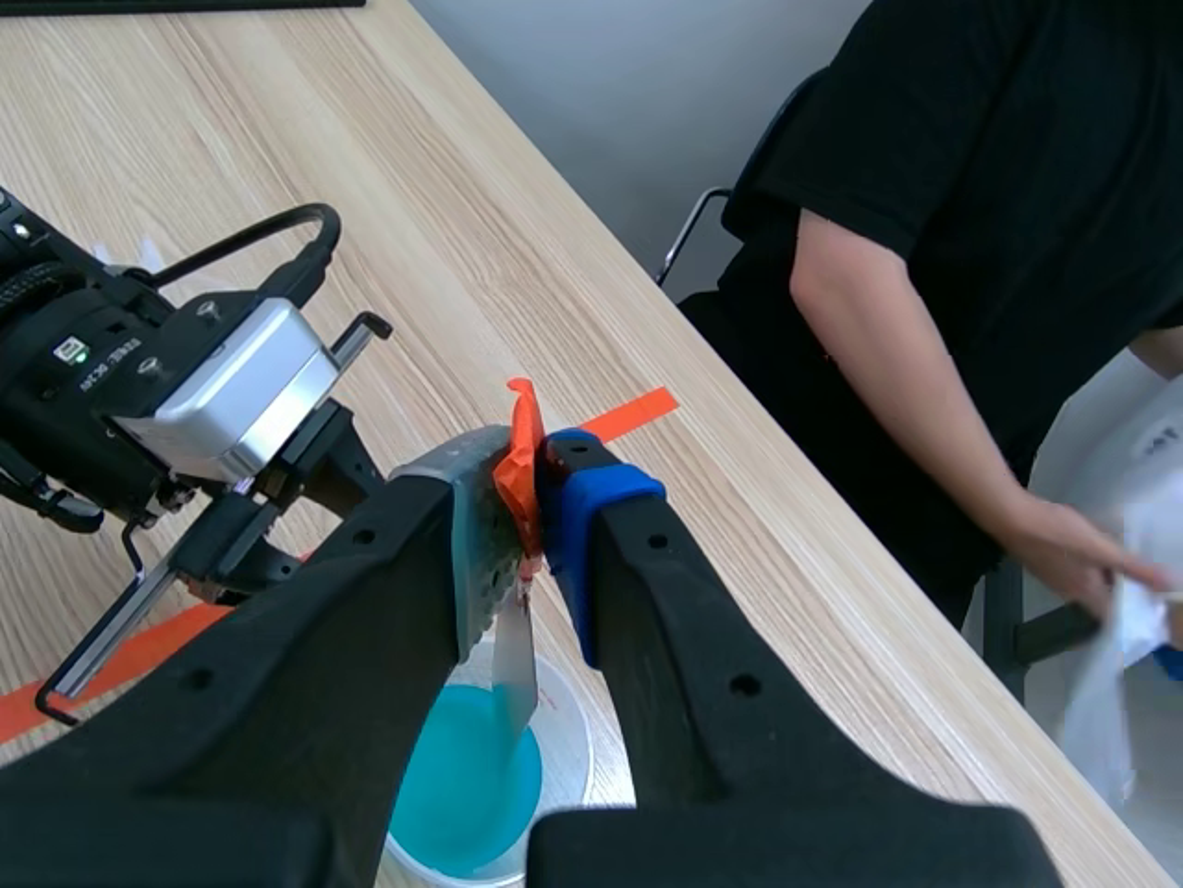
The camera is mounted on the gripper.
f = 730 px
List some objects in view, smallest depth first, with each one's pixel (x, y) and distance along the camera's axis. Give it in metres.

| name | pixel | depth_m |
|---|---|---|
| orange tape | [150, 648] | 0.346 |
| clear plastic cup | [559, 724] | 0.346 |
| black chair | [1012, 644] | 1.270 |

